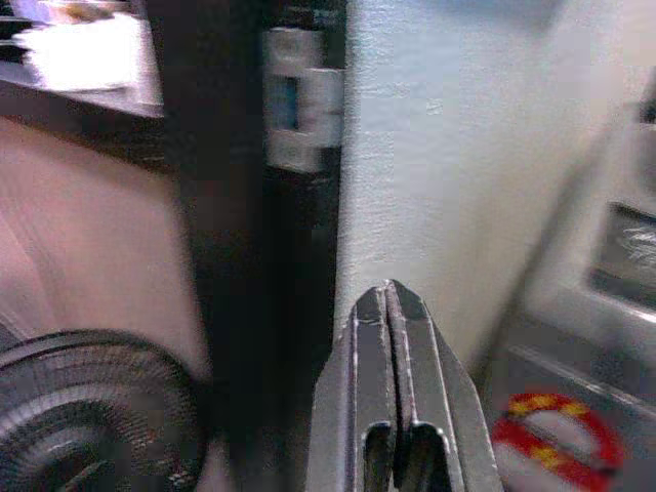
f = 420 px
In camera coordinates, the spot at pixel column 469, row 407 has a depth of 7 centimetres.
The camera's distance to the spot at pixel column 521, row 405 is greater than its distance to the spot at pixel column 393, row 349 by 20 centimetres.
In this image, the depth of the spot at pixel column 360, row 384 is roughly 7 centimetres.
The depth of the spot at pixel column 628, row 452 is 25 centimetres.
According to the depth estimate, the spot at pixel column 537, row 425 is 28 centimetres from the camera.
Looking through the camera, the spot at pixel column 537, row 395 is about 27 centimetres away.
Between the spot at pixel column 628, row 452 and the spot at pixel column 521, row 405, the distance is 6 centimetres.
